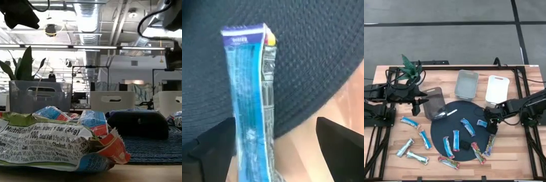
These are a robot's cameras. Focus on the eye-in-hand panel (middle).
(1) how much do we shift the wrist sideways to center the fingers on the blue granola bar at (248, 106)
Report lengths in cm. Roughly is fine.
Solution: The horizontal offset in the image from the tool tip to the blue granola bar at (248, 106) is 2 cm to the left.
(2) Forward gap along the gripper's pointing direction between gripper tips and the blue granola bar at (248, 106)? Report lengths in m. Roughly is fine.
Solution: To be level with the blue granola bar at (248, 106), the gripper must still advance 0.01 m.
